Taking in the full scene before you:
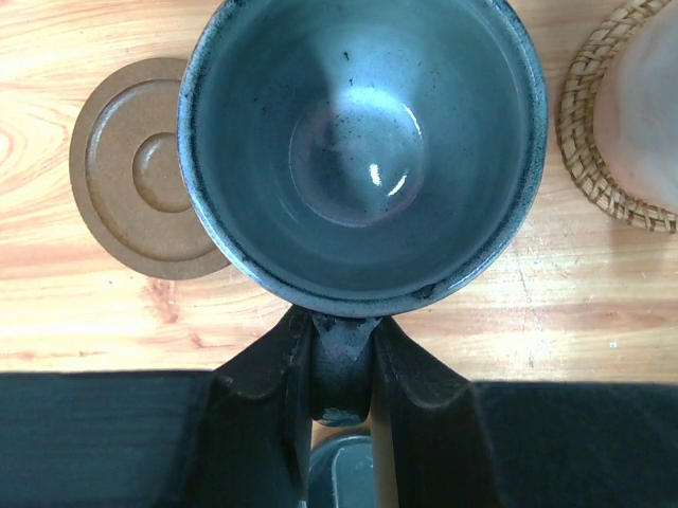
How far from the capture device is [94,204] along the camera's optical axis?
8.49 inches

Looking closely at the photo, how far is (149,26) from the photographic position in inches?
8.11

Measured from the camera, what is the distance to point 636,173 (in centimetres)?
15.0

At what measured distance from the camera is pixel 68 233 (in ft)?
0.765

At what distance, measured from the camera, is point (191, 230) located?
21.2cm

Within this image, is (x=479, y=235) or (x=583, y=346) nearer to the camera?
(x=479, y=235)

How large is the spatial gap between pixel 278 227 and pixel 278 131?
0.028m

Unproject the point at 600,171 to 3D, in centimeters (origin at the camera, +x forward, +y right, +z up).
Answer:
(18.5, 11.5, 3.9)

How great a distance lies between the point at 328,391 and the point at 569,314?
0.147 m

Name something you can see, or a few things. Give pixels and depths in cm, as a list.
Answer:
- dark grey cup (359, 148): 12.3 cm
- bare brown coaster (138, 180): 21.4 cm
- woven coaster (593, 158): 18.4 cm

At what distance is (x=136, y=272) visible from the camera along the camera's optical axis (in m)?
0.231

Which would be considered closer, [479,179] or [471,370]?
[479,179]

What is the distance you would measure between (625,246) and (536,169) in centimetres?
13.4

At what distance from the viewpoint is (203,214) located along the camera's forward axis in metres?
0.092

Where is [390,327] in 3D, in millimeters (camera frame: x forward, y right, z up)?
(113, 12, -19)

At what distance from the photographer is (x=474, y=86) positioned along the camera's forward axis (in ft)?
0.341

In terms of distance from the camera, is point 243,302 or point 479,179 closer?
point 479,179

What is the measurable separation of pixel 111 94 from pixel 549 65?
209mm
